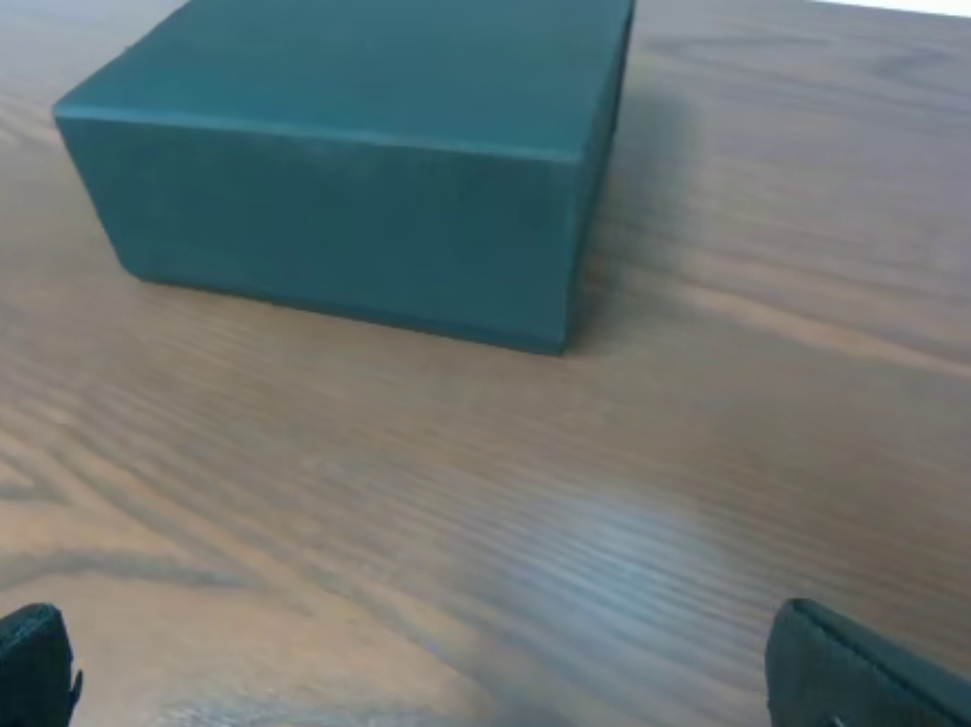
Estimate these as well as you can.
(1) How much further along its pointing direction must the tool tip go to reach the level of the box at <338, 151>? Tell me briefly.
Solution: 18.7 cm ahead.
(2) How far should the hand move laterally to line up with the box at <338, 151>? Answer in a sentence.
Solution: It's 2.5 cm to the left.
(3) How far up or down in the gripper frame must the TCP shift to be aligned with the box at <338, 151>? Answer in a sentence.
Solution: It's 4.5 cm up.
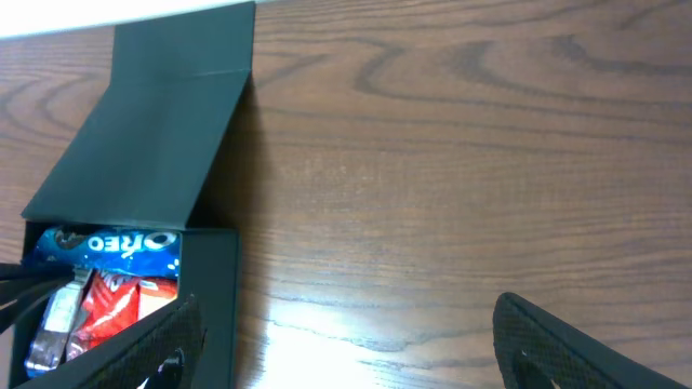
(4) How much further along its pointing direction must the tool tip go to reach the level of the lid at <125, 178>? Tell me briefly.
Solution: 23.4 cm ahead.
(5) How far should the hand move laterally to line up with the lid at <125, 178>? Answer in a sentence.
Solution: It's 20.8 cm to the left.
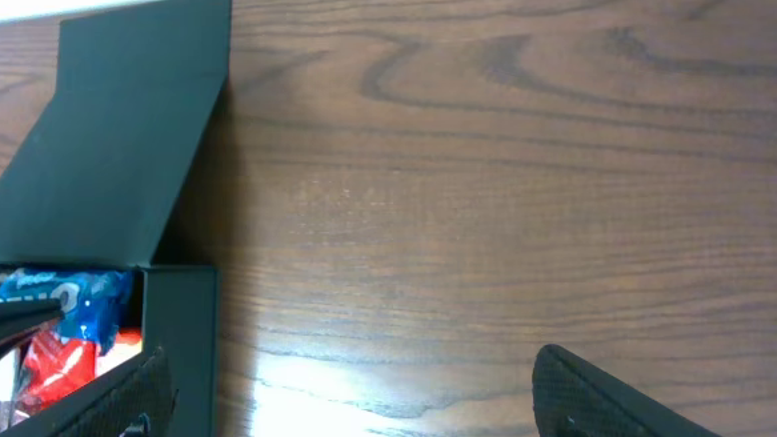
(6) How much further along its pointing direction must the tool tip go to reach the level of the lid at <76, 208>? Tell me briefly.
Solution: 23.1 cm ahead.
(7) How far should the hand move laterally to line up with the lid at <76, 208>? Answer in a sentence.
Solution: It's 20.9 cm to the left.
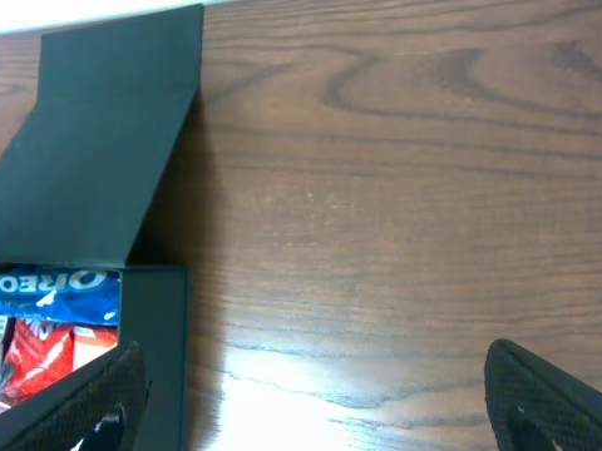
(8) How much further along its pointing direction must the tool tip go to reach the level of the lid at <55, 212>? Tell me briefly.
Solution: 23.0 cm ahead.
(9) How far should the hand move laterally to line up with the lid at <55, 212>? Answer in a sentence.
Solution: It's 20.9 cm to the left.
